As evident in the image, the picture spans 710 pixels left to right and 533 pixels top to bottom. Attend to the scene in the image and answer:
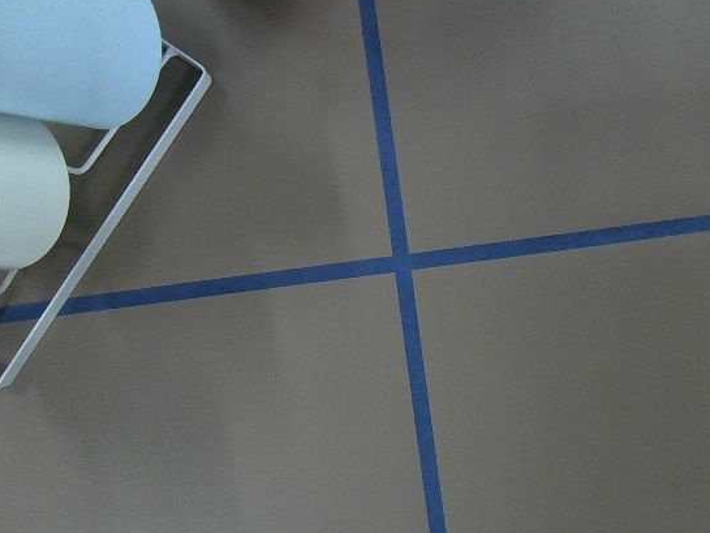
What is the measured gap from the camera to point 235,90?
0.370 m

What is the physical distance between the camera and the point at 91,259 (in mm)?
365

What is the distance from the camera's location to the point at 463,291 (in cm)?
36.1

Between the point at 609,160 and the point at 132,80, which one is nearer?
the point at 132,80

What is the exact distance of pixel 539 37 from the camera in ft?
1.198

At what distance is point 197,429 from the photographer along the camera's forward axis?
364 millimetres

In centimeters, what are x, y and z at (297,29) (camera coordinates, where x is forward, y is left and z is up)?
(37.0, 3.4, 14.3)

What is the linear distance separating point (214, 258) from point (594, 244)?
0.228 meters

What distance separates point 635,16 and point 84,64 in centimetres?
30.9

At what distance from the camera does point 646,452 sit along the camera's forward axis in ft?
1.164

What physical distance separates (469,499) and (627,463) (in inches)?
3.81

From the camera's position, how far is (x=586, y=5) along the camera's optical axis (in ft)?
1.197

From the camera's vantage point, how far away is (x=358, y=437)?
36.1 centimetres

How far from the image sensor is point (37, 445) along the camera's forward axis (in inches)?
14.43

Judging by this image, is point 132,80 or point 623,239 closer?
point 132,80

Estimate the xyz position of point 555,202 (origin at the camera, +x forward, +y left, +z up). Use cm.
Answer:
(36.1, -12.0, 3.8)

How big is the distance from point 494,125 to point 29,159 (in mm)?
248

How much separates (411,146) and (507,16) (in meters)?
0.098

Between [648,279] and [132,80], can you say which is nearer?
[132,80]

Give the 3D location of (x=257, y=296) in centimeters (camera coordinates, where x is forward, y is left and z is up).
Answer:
(36.5, 5.9, -1.8)

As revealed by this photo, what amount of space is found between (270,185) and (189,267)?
69 mm
